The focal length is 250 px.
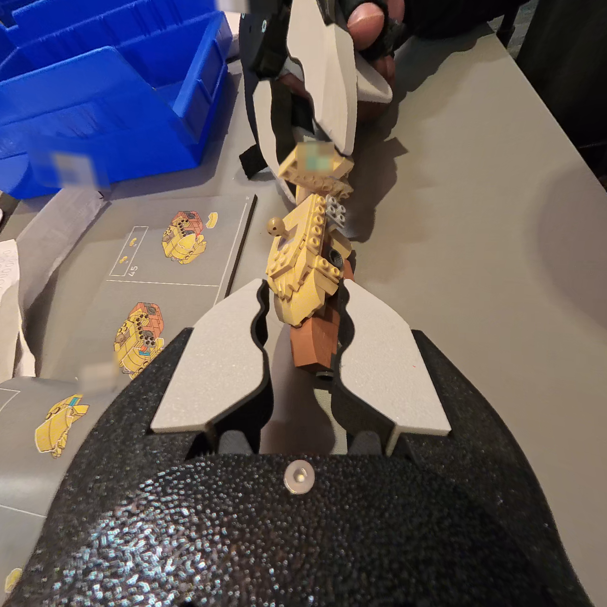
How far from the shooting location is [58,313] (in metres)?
0.227

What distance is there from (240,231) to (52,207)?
0.619 feet

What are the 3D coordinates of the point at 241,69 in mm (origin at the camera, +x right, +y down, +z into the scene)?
(-82, -309, 336)

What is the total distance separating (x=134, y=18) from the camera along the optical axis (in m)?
0.304

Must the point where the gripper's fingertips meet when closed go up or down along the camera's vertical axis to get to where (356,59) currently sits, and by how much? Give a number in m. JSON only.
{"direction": "up", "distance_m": 0.130}

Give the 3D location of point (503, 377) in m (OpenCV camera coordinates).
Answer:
(0.105, 0.039, 0.133)

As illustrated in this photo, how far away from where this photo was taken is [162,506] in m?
0.045

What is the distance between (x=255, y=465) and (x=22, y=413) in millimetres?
182

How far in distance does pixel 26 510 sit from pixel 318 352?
0.174 m

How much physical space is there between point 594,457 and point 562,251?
0.361ft

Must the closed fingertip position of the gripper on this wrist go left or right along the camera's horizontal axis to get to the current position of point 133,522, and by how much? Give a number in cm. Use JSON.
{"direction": "left", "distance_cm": 2.8}

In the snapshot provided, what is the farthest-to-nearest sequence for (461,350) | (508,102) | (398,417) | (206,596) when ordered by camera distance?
(508,102) > (461,350) > (398,417) > (206,596)

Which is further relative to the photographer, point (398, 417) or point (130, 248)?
point (130, 248)

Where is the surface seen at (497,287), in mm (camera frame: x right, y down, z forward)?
(116, -10, 153)

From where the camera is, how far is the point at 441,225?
6.98 inches

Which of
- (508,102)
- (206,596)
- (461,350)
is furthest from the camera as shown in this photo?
(508,102)

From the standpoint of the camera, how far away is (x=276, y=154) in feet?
0.561

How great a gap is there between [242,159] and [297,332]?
187 mm

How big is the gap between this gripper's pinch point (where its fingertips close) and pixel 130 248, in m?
0.191

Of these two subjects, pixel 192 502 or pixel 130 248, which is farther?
pixel 130 248

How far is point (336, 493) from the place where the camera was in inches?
1.84

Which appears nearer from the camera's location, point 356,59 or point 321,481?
point 321,481

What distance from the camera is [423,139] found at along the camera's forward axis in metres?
0.214

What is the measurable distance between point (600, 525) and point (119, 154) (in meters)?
0.417

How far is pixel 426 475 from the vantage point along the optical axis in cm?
4.9

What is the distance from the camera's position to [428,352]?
0.083 meters

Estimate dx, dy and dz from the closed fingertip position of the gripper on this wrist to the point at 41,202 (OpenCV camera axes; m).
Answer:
(-0.322, -0.113, 0.171)
